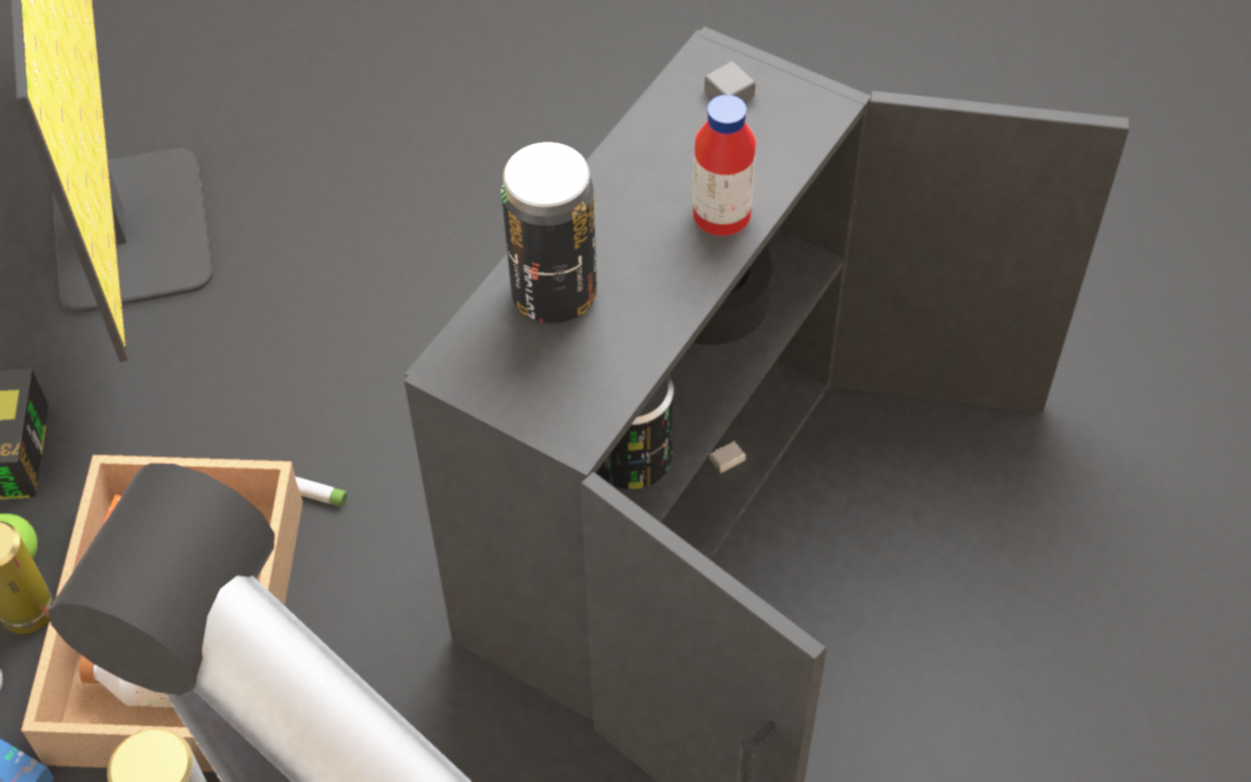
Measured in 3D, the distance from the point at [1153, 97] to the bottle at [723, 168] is 96 centimeters.
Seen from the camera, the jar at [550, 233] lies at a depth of 138 centimeters.
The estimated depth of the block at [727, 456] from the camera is 189 centimeters.
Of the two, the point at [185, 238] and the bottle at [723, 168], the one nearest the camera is the bottle at [723, 168].
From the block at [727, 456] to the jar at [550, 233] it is 57 centimeters.
